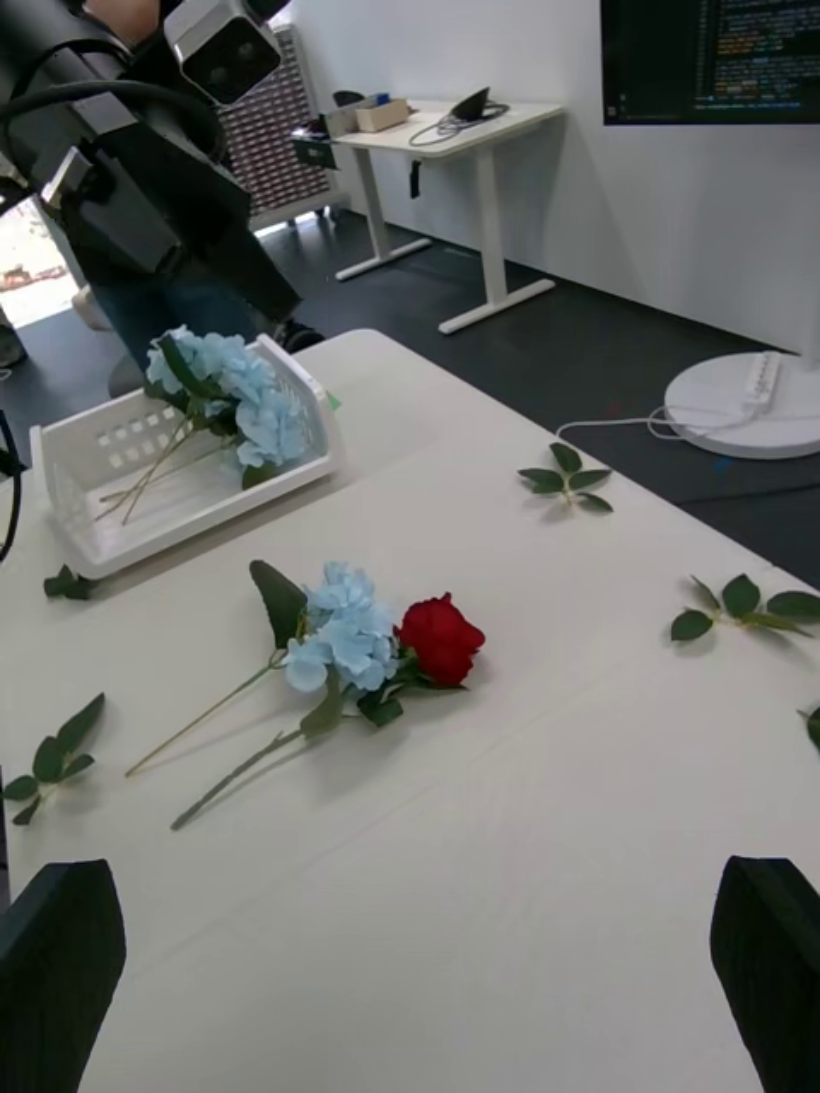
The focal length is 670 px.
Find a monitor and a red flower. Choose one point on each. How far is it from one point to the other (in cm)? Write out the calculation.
Monitor: pixel (650, 62), depth ≈ 166.1 cm
Red flower: pixel (443, 642), depth ≈ 58.8 cm
Gap in the image plane ≈ 142.7 cm
Depth gap = 166.1 − 58.8 = 107.3 cm
Straight-line distance = √(gap in the image plane² + depth gap²) = √(142.7² + 107.3²) = 178.5 cm
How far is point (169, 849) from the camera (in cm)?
54.7
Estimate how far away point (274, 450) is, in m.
0.87
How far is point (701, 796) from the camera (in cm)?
49.2
